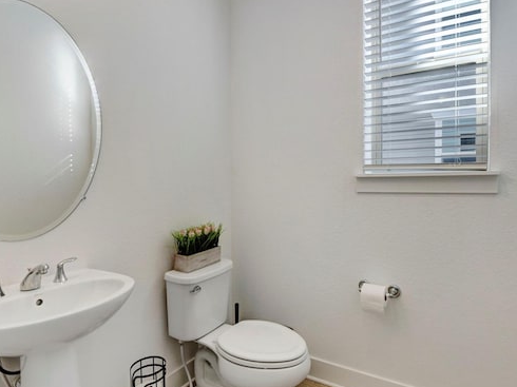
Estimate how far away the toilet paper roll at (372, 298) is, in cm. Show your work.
Edge pixels: (374, 283), (374, 312)
True span ≈ 14.2 cm
Span in the image = 312 - 283 = 29 px
Focal length ≈ 330 px
Distance = focal length · true span / span in the image = 330 · 14.2 / 29 = 161.6 cm
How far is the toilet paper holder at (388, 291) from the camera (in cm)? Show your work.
Edge pixels: (358, 285), (401, 293)
True span ≈ 22.5 cm
Span in the image = √((401 - 358)² + (293 - 285)²) = 44 px
Distance = focal length · true span / span in the image = 330 · 22.5 / 44 = 168.8 cm
